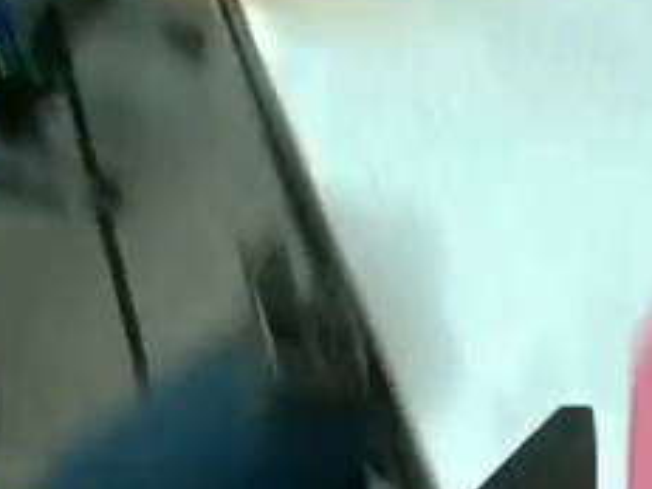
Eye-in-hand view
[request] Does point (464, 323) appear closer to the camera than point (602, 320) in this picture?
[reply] No
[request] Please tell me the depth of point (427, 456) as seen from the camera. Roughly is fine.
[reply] The camera is 364 mm from point (427, 456).
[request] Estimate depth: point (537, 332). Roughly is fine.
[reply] Close to 321 mm.
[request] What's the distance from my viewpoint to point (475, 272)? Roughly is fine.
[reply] 355 mm or so.
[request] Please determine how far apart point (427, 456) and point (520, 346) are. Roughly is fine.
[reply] I get 67 mm.
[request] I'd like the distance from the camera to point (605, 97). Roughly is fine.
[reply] I'd estimate 309 mm.
